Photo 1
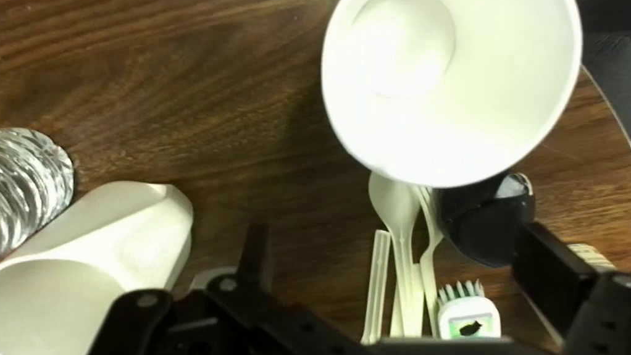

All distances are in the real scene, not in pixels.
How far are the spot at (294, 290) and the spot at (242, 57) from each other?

approx 166 mm

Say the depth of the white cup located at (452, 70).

It's roughly 257 mm from the lens.

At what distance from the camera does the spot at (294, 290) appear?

326 mm.

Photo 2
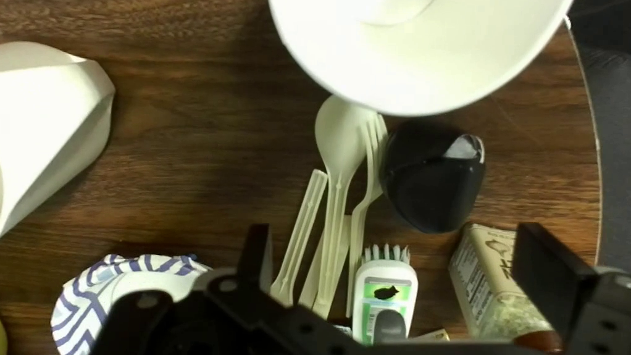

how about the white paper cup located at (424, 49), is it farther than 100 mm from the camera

yes

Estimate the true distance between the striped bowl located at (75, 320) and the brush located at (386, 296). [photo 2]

Close to 210 mm.

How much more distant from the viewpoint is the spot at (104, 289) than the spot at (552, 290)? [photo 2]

179 mm.

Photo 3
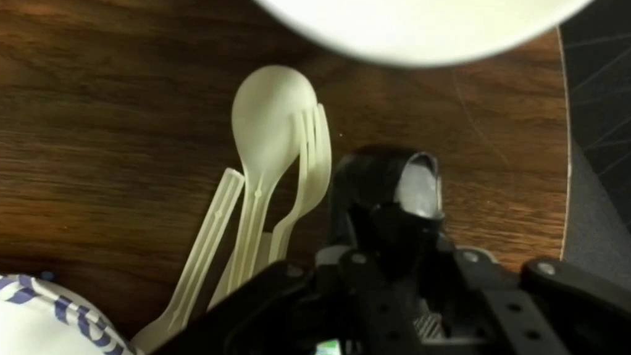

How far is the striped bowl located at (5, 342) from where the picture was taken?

The camera is 241 mm from the striped bowl located at (5, 342).

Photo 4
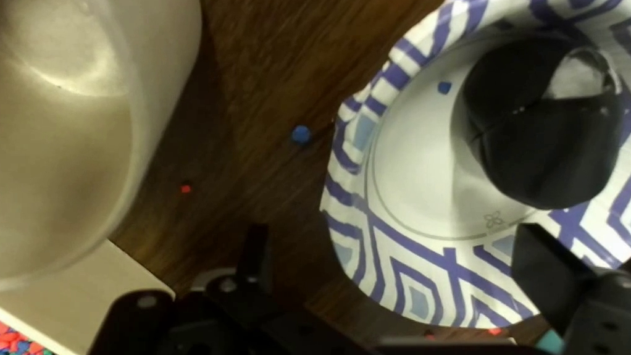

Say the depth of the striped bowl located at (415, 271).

It's roughly 211 mm from the lens.

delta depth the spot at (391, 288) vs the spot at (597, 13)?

Roughly 49 mm.

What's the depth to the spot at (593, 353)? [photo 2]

Close to 84 mm.

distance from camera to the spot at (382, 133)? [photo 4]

Maybe 195 mm.

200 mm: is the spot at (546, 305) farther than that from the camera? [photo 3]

no

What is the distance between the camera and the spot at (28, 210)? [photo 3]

The spot at (28, 210) sits about 214 mm away.

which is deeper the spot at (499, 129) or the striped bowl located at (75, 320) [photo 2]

The striped bowl located at (75, 320) is deeper.

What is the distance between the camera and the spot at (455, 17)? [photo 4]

About 134 mm.

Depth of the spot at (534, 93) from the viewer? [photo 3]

Roughly 203 mm.

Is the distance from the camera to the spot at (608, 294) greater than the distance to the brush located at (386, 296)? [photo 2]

no

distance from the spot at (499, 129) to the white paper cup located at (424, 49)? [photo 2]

Around 96 mm, point to point.

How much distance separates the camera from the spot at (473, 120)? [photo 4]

It's 175 mm away.

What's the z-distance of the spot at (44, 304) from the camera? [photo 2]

It's about 348 mm away.

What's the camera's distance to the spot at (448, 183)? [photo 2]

Estimated at 225 mm.

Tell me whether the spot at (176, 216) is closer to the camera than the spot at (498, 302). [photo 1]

yes

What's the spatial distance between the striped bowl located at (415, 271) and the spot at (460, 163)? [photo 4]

Best guess: 54 mm.

